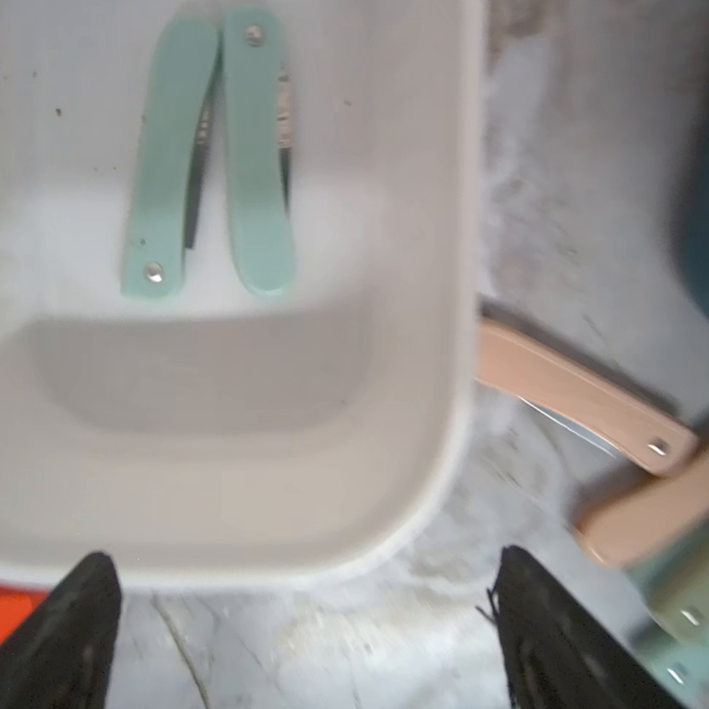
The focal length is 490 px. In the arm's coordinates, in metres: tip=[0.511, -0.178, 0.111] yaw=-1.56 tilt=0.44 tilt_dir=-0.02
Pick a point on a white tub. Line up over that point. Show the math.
White tub: at (230, 437)
Spot straight below the gripper: (303, 423)
Gap right in the picture ≈ -0.028 m
Gap up in the picture ≈ -0.006 m
Picture right, in the arm's axes = (cos(yaw), sin(yaw)) = (cos(-1.56), sin(-1.56)) = (0.011, -1.000)
Picture up, in the arm's axes = (-sin(yaw), cos(yaw)) = (1.000, 0.011)
Move = gap right × picture right + gap up × picture up = -0.028 × (0.011, -1.000) + (-0.006) × (1.000, 0.011) = (-0.006, 0.028) m
Goal = tip + move = (0.511, -0.178) + (-0.006, 0.028) = (0.505, -0.150) m
Distance to move = √((-0.006)² + 0.028²) = 0.029 m
Lined up before the move (within 0.02 m)? 0.029 ≥ 0.02, so no
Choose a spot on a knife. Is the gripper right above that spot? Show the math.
Knife: at (572, 395)
Spot straight below the gripper: (303, 423)
Gap right in the picture ≈ 0.099 m
Gap up in the picture ≈ 0.012 m
Picture right, in the arm's axes = (cos(yaw), sin(yaw)) = (cos(-1.56), sin(-1.56)) = (0.011, -1.000)
Picture up, in the arm's axes = (-sin(yaw), cos(yaw)) = (1.000, 0.011)
Move = gap right × picture right + gap up × picture up = 0.099 × (0.011, -1.000) + 0.012 × (1.000, 0.011) = (0.013, -0.099) m
Goal = tip + move = (0.511, -0.178) + (0.013, -0.099) = (0.524, -0.277) m
Distance to move = √(0.013² + (-0.099)²) = 0.100 m
Lined up (within 0.02 m)? 0.100 ≥ 0.02, so no
